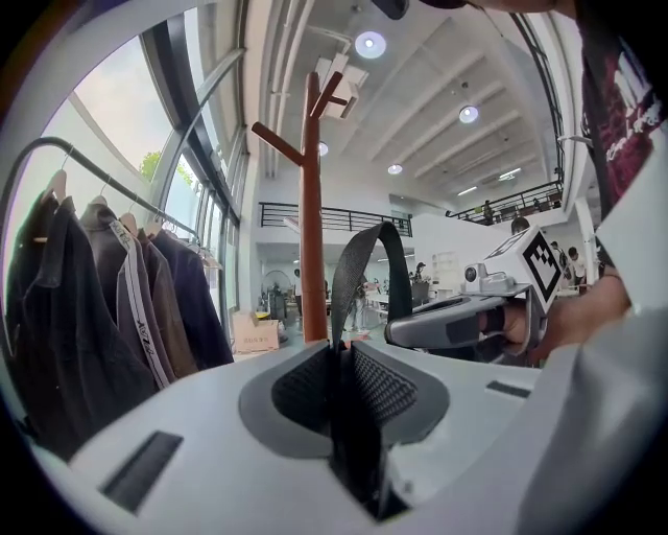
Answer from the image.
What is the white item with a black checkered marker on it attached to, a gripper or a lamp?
Gripper
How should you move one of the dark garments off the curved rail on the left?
Grip its hanger near the hook and lift it clear of the rail before pulling it away.
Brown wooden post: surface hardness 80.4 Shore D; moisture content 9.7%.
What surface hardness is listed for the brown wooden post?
80.4 Shore D
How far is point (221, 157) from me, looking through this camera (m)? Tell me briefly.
The depth is 1.49 metres.
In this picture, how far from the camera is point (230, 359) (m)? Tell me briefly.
Maybe 0.52 metres.
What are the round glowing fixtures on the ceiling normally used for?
They are used to light up the room.
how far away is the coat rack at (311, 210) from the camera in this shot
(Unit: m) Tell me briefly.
Somewhere near 0.20 metres.
